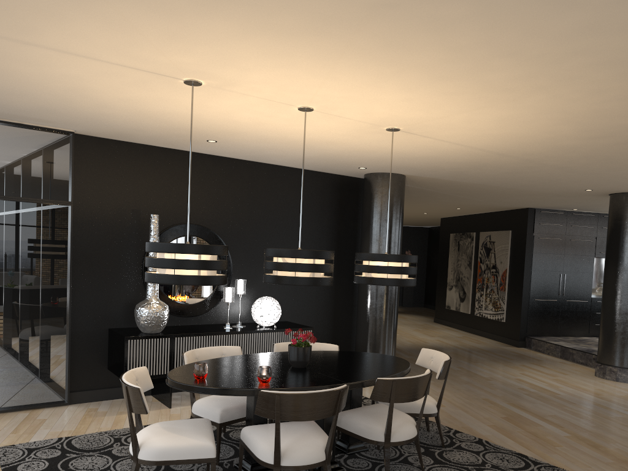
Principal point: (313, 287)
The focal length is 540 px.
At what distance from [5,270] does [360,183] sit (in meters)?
4.49

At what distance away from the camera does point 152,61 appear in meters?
3.19

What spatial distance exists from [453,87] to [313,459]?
2511 millimetres

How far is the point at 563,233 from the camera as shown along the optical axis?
1066cm

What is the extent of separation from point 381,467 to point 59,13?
3.61 meters

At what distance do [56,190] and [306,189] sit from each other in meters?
2.98

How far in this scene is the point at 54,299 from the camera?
17.6 ft

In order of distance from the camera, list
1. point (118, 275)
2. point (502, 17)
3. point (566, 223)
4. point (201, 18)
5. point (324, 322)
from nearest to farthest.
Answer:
point (502, 17)
point (201, 18)
point (118, 275)
point (324, 322)
point (566, 223)

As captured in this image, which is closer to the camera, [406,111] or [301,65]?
[301,65]

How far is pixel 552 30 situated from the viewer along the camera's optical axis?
99.0 inches

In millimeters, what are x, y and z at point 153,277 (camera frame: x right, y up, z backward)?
(-1017, 62, -3419)

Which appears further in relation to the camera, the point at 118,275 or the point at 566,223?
the point at 566,223

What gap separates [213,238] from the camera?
20.6 ft

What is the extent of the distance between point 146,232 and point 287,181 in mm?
1922

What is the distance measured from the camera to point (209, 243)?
20.6ft

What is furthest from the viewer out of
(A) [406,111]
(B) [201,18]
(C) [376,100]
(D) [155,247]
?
(A) [406,111]

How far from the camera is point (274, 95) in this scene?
3.78 meters

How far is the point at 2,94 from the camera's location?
4.08 m

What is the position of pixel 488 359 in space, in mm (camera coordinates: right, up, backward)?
(2955, -1225, -9169)

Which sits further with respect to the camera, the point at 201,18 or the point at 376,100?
the point at 376,100

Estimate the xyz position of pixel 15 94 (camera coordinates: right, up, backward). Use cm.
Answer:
(-223, 144, -404)

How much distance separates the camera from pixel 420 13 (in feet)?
7.90

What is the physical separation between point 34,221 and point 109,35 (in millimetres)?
2980
